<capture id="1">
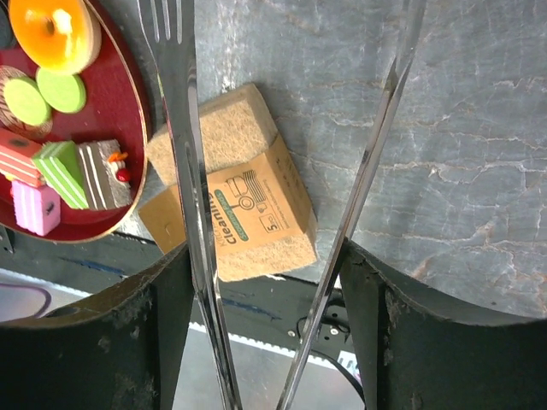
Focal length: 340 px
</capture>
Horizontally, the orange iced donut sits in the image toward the left.
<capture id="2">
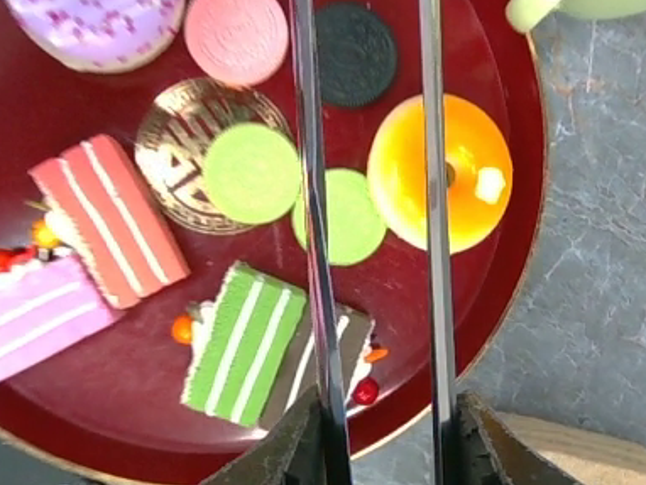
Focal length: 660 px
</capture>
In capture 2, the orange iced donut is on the right.
